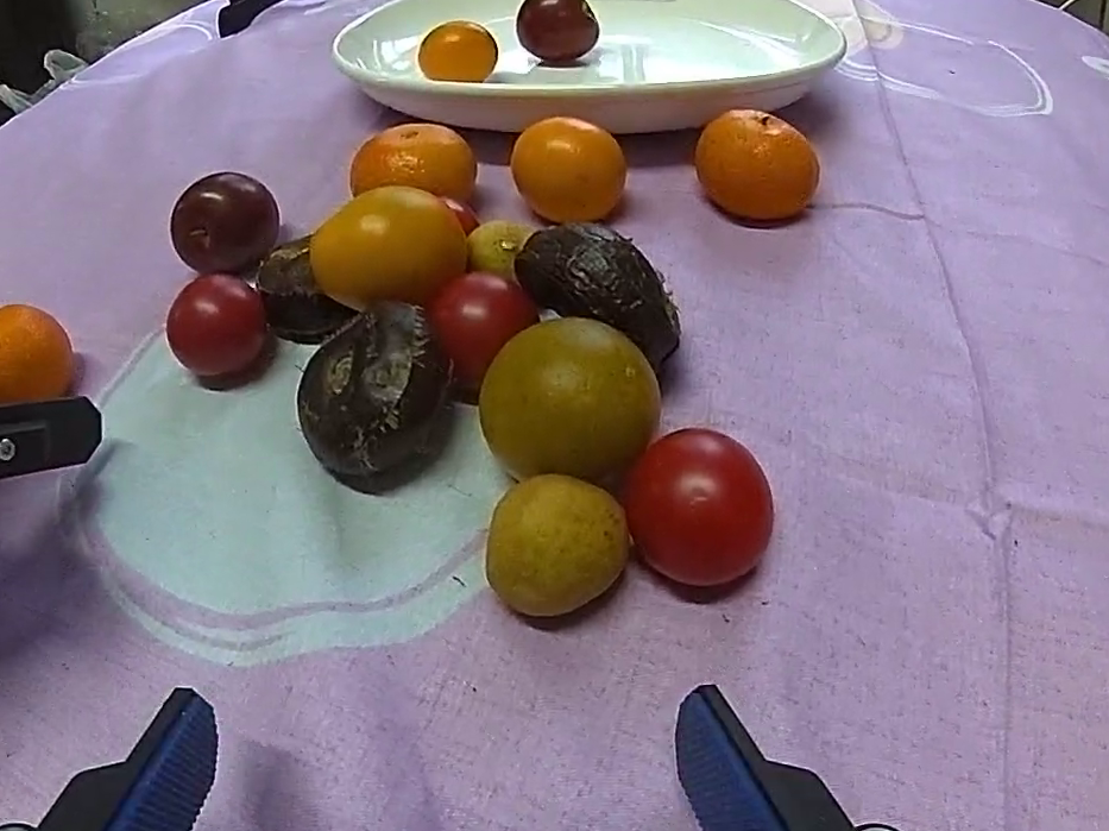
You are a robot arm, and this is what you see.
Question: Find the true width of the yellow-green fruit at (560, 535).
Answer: 27 millimeters

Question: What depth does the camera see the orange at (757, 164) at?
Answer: 205 millimeters

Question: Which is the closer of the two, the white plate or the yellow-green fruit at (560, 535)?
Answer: the yellow-green fruit

